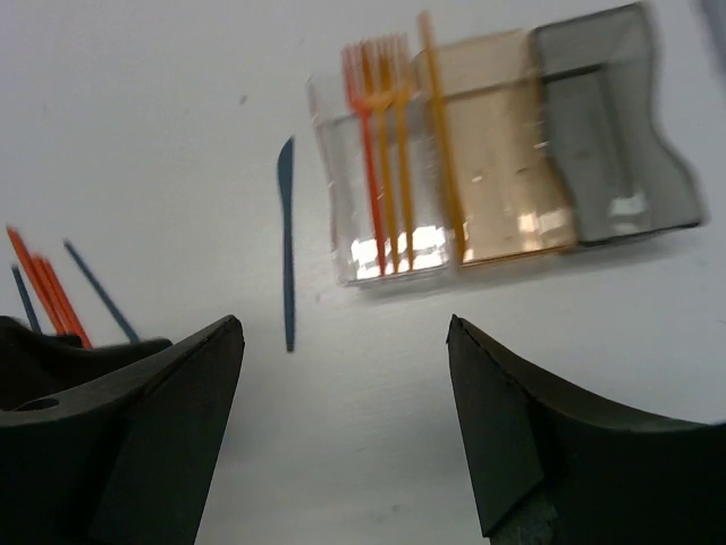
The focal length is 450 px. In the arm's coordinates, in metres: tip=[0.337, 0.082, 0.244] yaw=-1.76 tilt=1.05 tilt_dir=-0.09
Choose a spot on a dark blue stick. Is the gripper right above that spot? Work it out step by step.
Dark blue stick: at (92, 278)
Going straight down, the gripper lands at: (402, 341)
Error right in the image ≈ -0.289 m
Error up in the image ≈ 0.055 m
Image right, in the arm's axes = (cos(yaw), sin(yaw)) = (cos(-1.76), sin(-1.76)) = (-0.188, -0.982)
Image up, in the arm's axes = (-sin(yaw), cos(yaw)) = (0.982, -0.188)
Move = error right * image right + error up * image up = -0.289 * (-0.188, -0.982) + 0.055 * (0.982, -0.188) = (0.108, 0.273) m
Target = tip + move = (0.337, 0.082) + (0.108, 0.273) = (0.445, 0.355) m
Distance to move = sqrt(0.108^2 + 0.273^2) = 0.294 m
Lined up (within 0.02 m)? 0.294 >= 0.02, so no
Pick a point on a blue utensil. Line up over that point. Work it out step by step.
Blue utensil: at (288, 150)
Going straight down, the gripper lands at: (402, 341)
Error right in the image ≈ -0.100 m
Error up in the image ≈ 0.168 m
Image right, in the arm's axes = (cos(yaw), sin(yaw)) = (cos(-1.76), sin(-1.76)) = (-0.188, -0.982)
Image up, in the arm's axes = (-sin(yaw), cos(yaw)) = (0.982, -0.188)
Move = error right * image right + error up * image up = -0.100 * (-0.188, -0.982) + 0.168 * (0.982, -0.188) = (0.184, 0.067) m
Target = tip + move = (0.337, 0.082) + (0.184, 0.067) = (0.521, 0.149) m
Distance to move = sqrt(0.184^2 + 0.067^2) = 0.196 m
Already lined up (within 0.02 m)? 0.196 >= 0.02, so no
